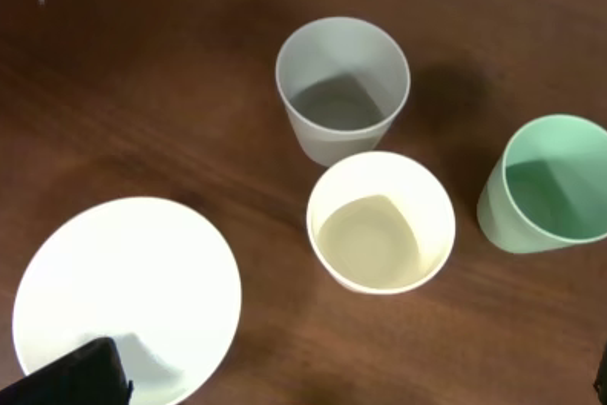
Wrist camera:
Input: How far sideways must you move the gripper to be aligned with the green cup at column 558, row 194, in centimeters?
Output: right 13.4 cm
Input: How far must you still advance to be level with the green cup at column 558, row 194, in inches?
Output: roughly 9.4 in
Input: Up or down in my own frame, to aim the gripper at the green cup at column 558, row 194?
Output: down
